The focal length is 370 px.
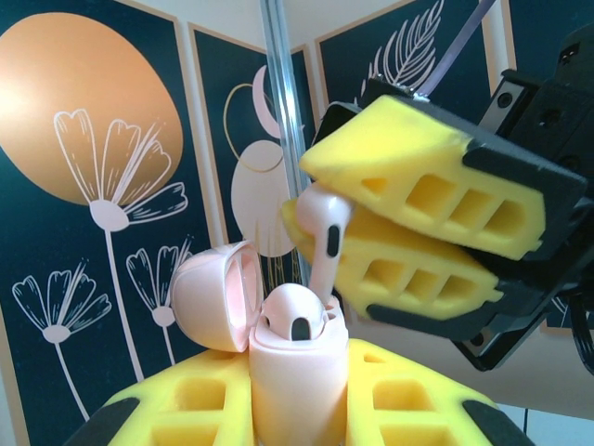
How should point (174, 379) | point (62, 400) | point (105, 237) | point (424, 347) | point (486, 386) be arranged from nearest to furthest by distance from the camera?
point (174, 379) < point (62, 400) < point (105, 237) < point (486, 386) < point (424, 347)

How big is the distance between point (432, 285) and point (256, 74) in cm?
77.4

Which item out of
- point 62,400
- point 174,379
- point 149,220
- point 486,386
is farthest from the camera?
point 486,386

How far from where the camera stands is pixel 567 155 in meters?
0.11

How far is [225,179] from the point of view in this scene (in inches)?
27.08

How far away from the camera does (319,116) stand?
0.81 meters

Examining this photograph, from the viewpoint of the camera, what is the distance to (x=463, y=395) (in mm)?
70

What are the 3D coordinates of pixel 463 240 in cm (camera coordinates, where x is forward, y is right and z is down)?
(9.7, 4.4, 0.4)

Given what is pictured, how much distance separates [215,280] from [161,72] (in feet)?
1.99

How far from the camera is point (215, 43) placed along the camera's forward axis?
27.40 inches

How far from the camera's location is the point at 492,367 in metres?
0.14

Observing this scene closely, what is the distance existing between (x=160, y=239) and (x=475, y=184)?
1.770ft

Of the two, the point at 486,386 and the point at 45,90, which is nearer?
the point at 45,90

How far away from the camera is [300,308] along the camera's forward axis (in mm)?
76

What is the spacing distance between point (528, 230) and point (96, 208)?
1.681 ft

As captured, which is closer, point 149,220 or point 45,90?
point 45,90

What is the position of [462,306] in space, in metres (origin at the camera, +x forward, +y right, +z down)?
(0.109, 0.050, 0.024)

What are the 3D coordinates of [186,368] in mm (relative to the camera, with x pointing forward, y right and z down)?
(79, -24, 31)

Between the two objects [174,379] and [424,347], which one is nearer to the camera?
[174,379]

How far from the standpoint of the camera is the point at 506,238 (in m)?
0.10

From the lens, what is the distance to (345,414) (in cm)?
7.6

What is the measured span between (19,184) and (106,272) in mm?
147

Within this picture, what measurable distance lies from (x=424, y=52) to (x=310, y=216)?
69.9 cm
